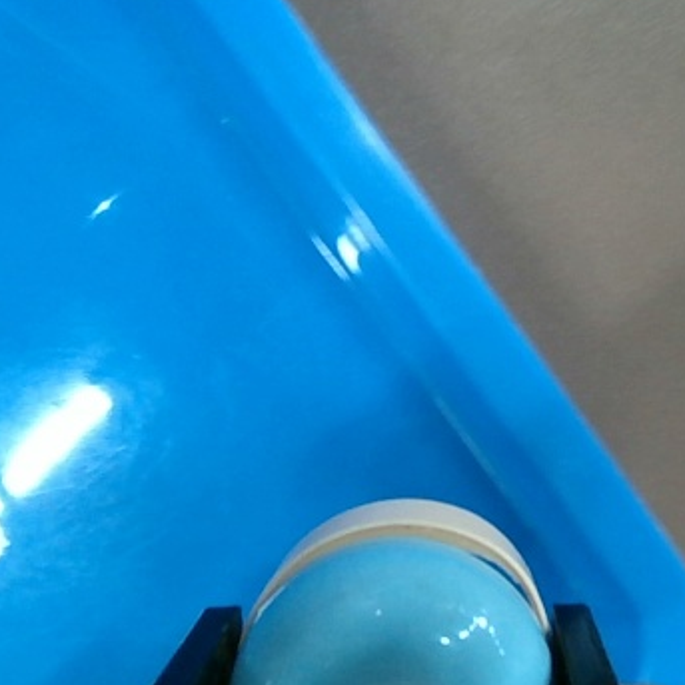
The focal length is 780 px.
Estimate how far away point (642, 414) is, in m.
0.197
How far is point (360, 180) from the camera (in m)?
0.153
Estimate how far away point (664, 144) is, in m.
0.189
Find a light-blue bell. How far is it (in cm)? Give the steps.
Location: (396, 684)
Edge pixels: (234, 666), (552, 666)
Apparent size = 552 - 234 = 318 px
Actual size ≈ 5.3 cm
Distance from the camera = focal length × actual size / apparent size = 780 × 5.3 / 318 = 13.0 cm
